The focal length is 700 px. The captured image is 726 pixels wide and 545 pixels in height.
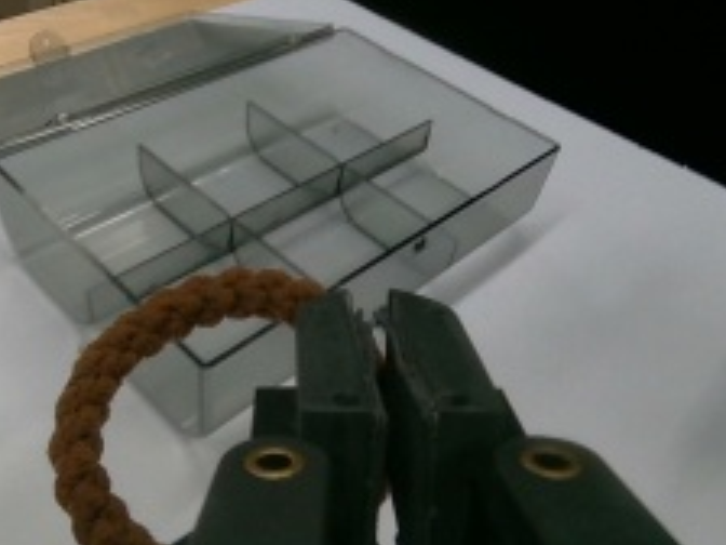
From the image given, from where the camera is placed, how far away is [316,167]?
0.30 m

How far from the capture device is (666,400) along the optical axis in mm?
259

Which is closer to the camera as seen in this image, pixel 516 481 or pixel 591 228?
pixel 516 481

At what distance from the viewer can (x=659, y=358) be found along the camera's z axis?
27.4 centimetres

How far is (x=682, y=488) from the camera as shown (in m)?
0.23

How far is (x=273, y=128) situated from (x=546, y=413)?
0.16 m

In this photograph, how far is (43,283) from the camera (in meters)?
0.24

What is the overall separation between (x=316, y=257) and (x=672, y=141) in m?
0.66

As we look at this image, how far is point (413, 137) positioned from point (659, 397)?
0.15 meters

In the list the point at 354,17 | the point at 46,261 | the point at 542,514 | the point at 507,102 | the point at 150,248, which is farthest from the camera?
the point at 354,17

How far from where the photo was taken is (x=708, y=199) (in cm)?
35.9

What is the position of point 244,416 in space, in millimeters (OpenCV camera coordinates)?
(-38, 47, 222)

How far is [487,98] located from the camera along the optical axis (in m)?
0.40

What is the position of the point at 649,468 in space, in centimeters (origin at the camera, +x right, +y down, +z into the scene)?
(9.3, 6.4, 23.5)

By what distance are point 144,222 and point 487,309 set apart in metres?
0.14

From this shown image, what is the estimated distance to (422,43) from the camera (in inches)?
17.30

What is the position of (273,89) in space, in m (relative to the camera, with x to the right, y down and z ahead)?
(-0.041, -0.084, 0.324)

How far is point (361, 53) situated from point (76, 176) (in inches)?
5.71

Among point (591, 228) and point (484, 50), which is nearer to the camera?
point (591, 228)

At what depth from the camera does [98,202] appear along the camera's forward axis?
27.6 centimetres

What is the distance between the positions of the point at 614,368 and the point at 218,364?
0.15 meters

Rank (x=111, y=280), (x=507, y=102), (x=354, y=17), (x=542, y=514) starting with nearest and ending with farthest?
(x=542, y=514) → (x=111, y=280) → (x=507, y=102) → (x=354, y=17)

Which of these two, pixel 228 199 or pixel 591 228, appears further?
pixel 591 228
